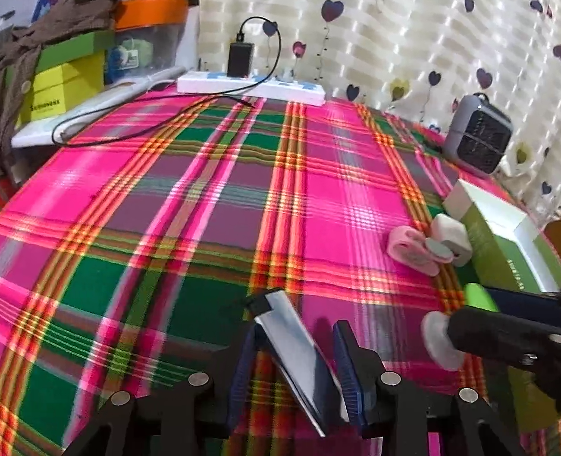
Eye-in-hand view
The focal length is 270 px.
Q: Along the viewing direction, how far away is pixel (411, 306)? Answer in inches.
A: Roughly 6in.
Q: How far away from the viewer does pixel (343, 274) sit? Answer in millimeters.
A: Looks like 161mm.
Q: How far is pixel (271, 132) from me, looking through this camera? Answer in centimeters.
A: It's about 30cm away.
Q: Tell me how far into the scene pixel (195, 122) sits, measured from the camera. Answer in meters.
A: It's about 0.29m away.
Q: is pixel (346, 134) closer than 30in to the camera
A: yep
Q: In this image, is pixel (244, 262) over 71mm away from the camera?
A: yep
